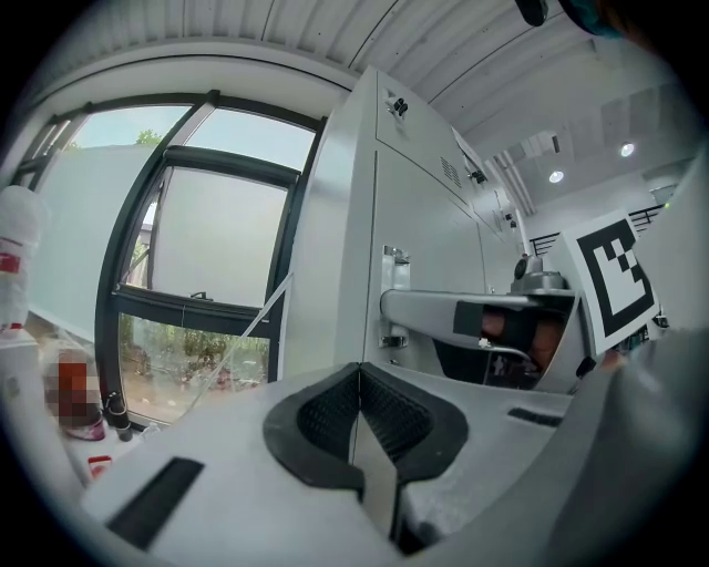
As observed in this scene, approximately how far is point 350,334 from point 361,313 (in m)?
0.022

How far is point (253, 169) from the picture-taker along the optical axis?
2.471 ft

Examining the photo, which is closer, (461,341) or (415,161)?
(461,341)

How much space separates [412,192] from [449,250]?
0.107m

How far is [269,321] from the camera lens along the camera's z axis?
0.699 meters

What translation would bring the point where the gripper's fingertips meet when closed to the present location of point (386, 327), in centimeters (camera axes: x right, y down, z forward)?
(2.3, -0.8, 5.4)

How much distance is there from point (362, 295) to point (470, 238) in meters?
0.280

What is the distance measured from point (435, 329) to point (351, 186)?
162mm

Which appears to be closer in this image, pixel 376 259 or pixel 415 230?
pixel 376 259

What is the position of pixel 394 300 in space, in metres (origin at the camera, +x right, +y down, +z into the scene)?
(0.030, 0.014, 0.127)

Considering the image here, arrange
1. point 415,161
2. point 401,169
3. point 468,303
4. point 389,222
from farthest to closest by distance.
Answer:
point 415,161
point 401,169
point 389,222
point 468,303

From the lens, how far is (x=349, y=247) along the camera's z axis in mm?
157

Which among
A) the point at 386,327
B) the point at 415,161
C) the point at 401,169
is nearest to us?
the point at 386,327

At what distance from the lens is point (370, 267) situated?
16.5cm

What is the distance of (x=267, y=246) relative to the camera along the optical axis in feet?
2.816

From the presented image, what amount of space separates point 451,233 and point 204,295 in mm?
1077

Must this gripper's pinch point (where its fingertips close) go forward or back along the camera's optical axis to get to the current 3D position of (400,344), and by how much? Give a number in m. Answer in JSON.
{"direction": "forward", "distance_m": 0.060}

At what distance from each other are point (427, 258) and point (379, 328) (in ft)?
0.383

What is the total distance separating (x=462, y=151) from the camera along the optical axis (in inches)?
15.91

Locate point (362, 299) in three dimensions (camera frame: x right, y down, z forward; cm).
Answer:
(0.7, 1.6, 15.6)

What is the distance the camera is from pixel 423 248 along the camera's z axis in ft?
0.691

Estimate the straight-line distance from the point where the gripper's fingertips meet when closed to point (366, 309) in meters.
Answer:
0.054

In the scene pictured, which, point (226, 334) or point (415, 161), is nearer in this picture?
point (415, 161)

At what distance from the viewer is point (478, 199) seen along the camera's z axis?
369mm

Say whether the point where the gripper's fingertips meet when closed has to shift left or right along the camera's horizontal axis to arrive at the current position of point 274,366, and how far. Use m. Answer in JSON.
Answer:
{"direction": "left", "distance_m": 0.379}

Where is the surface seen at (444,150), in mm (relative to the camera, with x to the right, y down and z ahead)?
(225, -334, 328)

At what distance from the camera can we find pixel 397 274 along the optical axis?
0.180 meters
